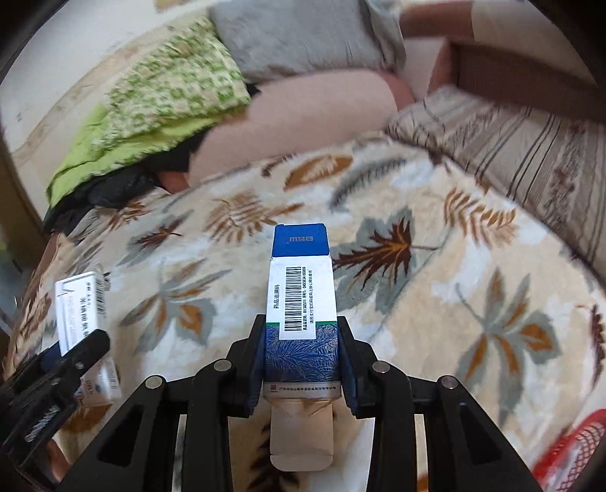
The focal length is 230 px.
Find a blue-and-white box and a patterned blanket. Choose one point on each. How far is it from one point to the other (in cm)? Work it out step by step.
Blue-and-white box: pixel (302, 339), depth ≈ 10.3 cm
Patterned blanket: pixel (449, 277), depth ≈ 20.9 cm
Offset across the image ≈ 15.9 cm
Depth offset = 20.9 − 10.3 = 10.6 cm
Total distance = √(offset across the image² + depth offset²) = √(15.9² + 10.6²) = 19.1 cm
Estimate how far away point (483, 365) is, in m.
0.14
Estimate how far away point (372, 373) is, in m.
0.07
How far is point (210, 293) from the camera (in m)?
0.26
